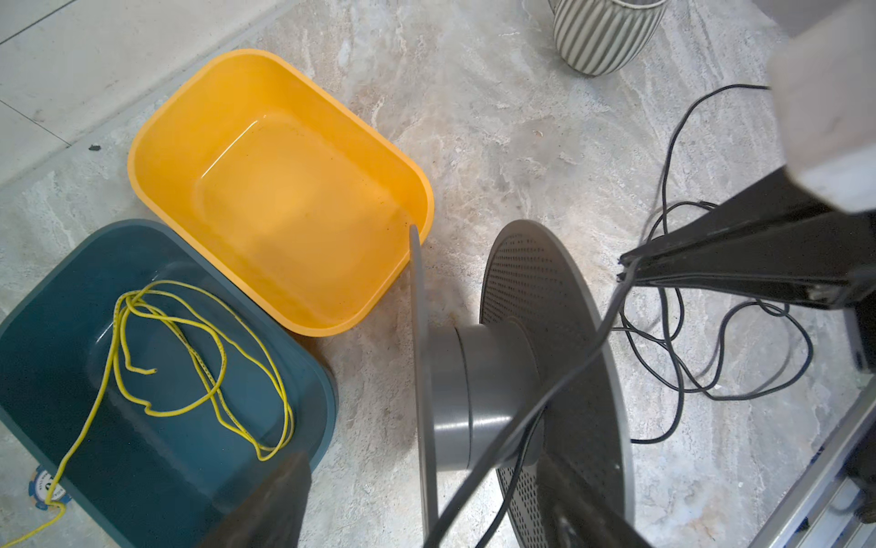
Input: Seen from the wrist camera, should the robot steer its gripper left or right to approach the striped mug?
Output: right
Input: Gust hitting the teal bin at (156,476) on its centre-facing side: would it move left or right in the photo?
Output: left
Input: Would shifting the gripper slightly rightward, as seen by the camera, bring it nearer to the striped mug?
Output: yes
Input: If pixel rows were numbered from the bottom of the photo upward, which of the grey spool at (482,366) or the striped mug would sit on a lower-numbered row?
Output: the grey spool
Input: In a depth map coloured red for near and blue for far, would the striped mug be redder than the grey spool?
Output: no
